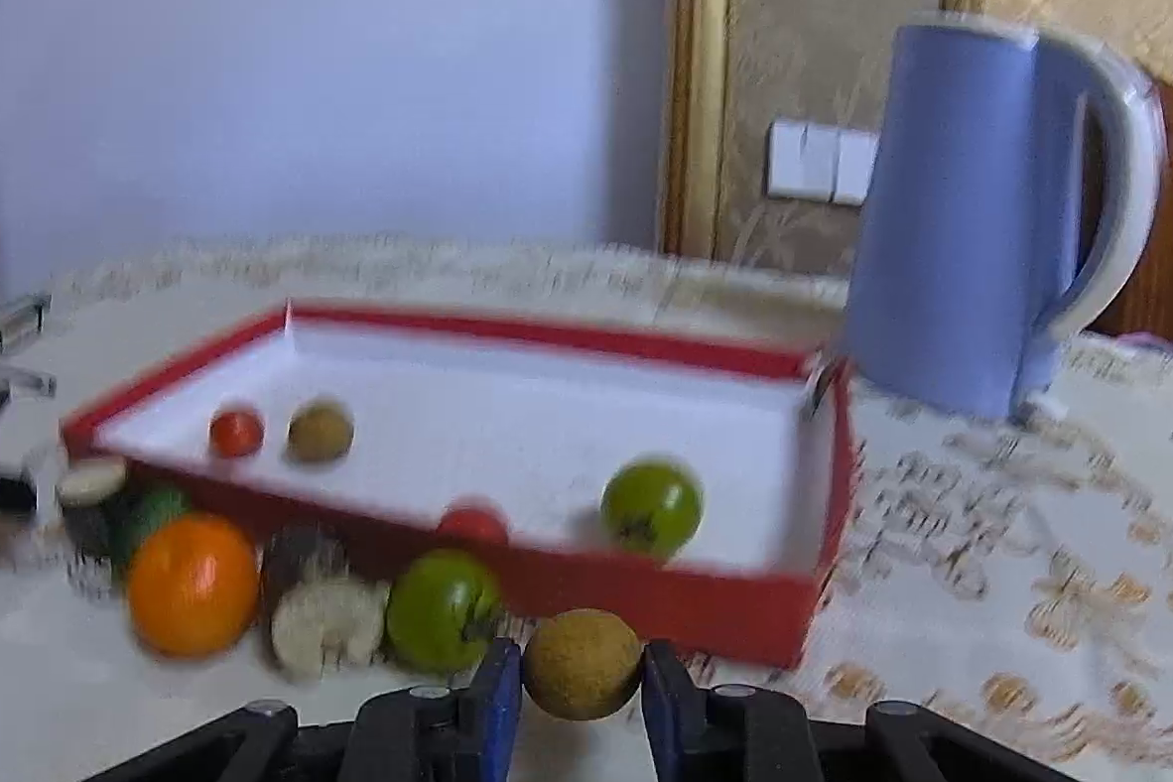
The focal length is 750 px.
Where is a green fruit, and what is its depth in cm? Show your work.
Position in the image: (442, 613)
Edges: (428, 672), (458, 552)
Apparent size = √((458 - 428)² + (672 - 552)²) = 124 px
Physical size ≈ 3.5 cm
Depth = focal length · physical size / apparent size = 750 · 3.5 / 124 = 21.2 cm
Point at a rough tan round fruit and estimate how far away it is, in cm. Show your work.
Position in the image: (580, 662)
Edges: (579, 721), (584, 610)
Apparent size = √((584 - 579)² + (721 - 610)²) = 111 px
Physical size ≈ 2.1 cm
Depth = focal length · physical size / apparent size = 750 · 2.1 / 111 = 14.2 cm
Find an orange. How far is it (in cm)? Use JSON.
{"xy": [194, 573], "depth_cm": 19.3}
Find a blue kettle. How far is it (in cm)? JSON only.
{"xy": [966, 295], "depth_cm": 36.1}
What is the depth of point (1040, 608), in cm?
23.3
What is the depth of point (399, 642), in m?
0.200
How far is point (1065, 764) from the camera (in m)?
0.170
